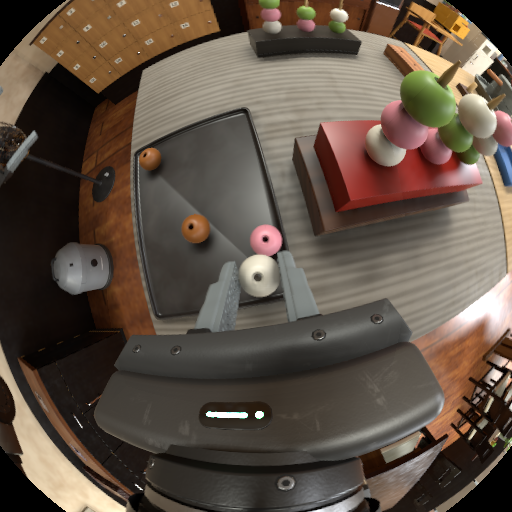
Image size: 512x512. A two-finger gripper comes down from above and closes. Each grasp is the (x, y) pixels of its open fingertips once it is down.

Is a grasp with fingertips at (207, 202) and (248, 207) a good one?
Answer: No

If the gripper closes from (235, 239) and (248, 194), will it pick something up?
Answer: No

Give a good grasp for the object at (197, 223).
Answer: [[193, 251], [207, 208]]

